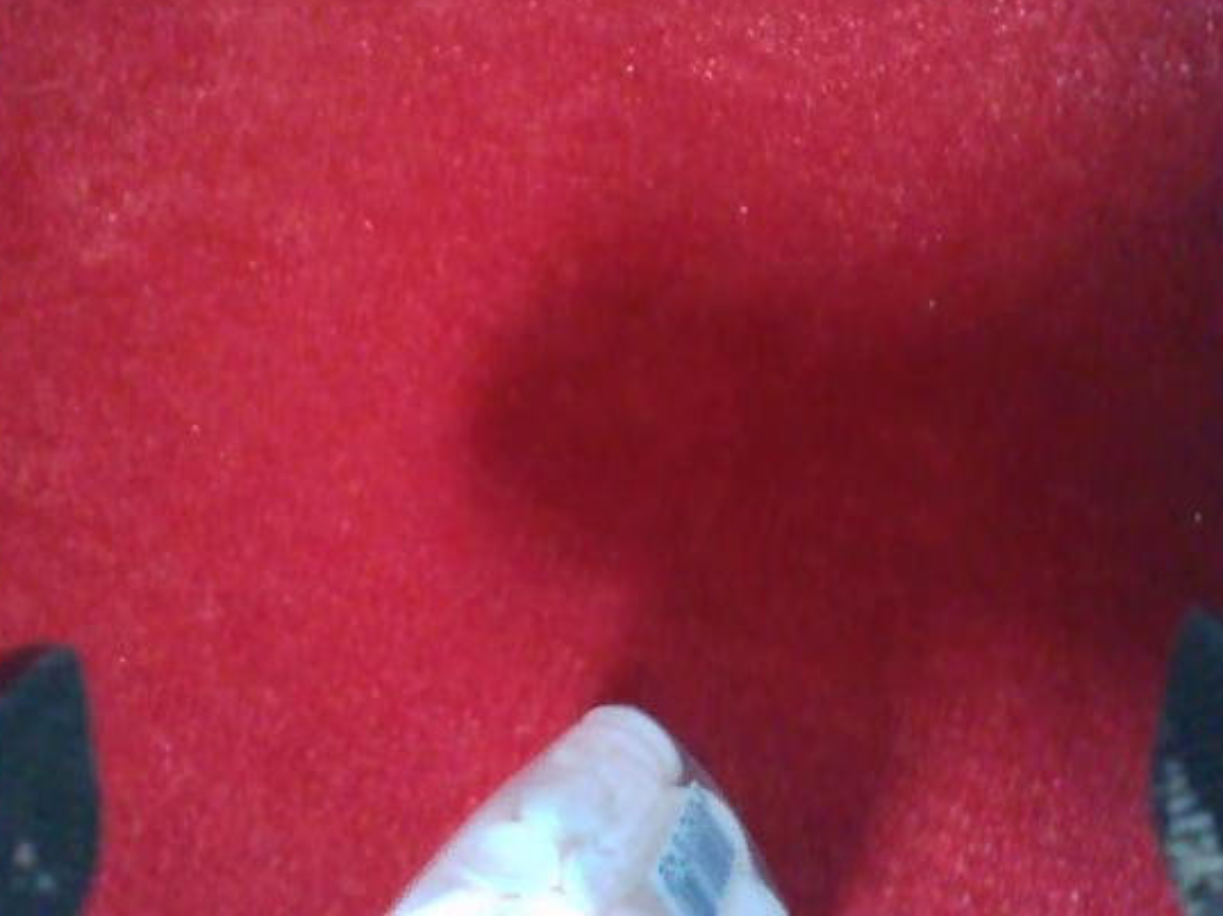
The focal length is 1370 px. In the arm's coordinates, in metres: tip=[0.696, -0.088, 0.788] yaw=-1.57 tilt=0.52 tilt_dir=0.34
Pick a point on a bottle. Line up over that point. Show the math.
Bottle: at (596, 835)
Going straight down, the gripper lands at: (685, 664)
Error right in the image ≈ -0.003 m
Error up in the image ≈ -0.009 m
Image right, in the arm's axes = (cos(yaw), sin(yaw)) = (cos(-1.57), sin(-1.57)) = (0.001, -1.000)
Image up, in the arm's axes = (-sin(yaw), cos(yaw)) = (1.000, 0.001)
Move = error right × image right + error up × image up = -0.003 × (0.001, -1.000) + (-0.009) × (1.000, 0.001) = (-0.009, 0.003) m
New position = tip + move = (0.696, -0.088) + (-0.009, 0.003) = (0.687, -0.085) m
Length of the move = √((-0.009)² + 0.003²) = 0.009 m
Lined up already (within 0.02 m)? 0.009 < 0.02, so yes
